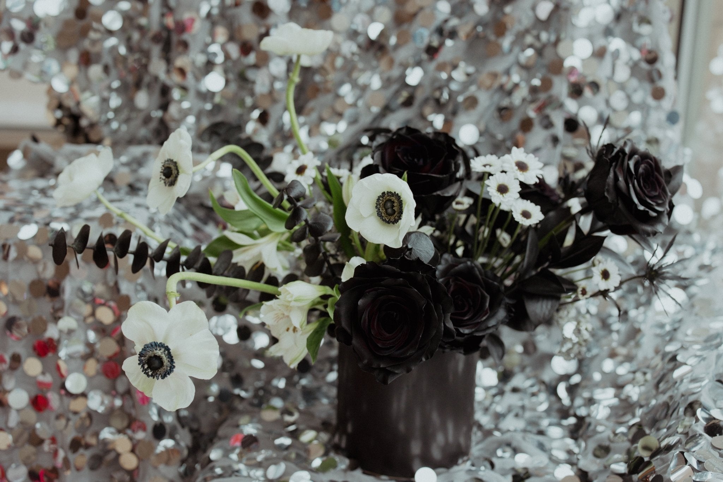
Distance from the black foliage located at (160, 255) to the green leaf located at (340, 213)? (Unit: centimeters) Format: JSON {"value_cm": 15.3}
Give me the direct distance from the green flower stem located at (213, 281) to the floral arrangement located at (373, 245). (Unit: centimeters) Format: JSON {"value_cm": 13.4}
Need the farther of pixel (40, 321) and the green flower stem located at (213, 281) from the camera. Format: JSON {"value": "pixel (40, 321)"}
What is the distance between the camera and the floral arrangement? (Unit: centimeters) Format: JSON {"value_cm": 73.9}
Estimate the camera's range to the black foliage located at (160, 255). (Unit: centimeters) Format: JSON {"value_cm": 74.2}
the depth at the green leaf located at (340, 213)? (Unit: centimeters) Format: JSON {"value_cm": 75.9}
I need the actual distance from pixel (40, 321) to pixel (416, 391), not the on-screen one. (Unit: centimeters) Format: JSON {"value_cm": 37.7}
